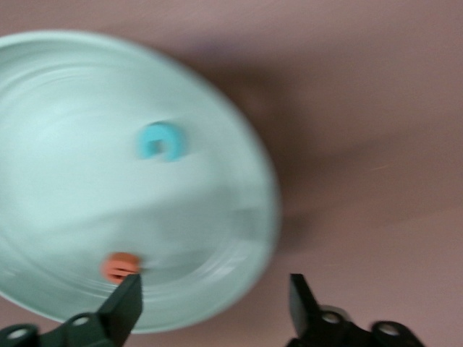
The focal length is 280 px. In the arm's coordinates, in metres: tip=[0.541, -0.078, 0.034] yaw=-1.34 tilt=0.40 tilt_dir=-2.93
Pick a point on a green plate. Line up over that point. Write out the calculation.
Green plate: at (127, 157)
Spot straight below the gripper: (218, 250)
Error right in the image ≈ -0.052 m
Error up in the image ≈ 0.066 m
Image right, in the arm's axes = (cos(yaw), sin(yaw)) = (cos(-1.34), sin(-1.34)) = (0.229, -0.973)
Image up, in the arm's axes = (-sin(yaw), cos(yaw)) = (0.973, 0.229)
Move = error right · image right + error up · image up = -0.052 · (0.229, -0.973) + 0.066 · (0.973, 0.229) = (0.052, 0.066) m
Target = tip + move = (0.541, -0.078) + (0.052, 0.066) = (0.593, -0.012) m
Distance to move = √(0.052² + 0.066²) = 0.084 m
Lined up before the move (within 0.02 m)? 0.084 ≥ 0.02, so no
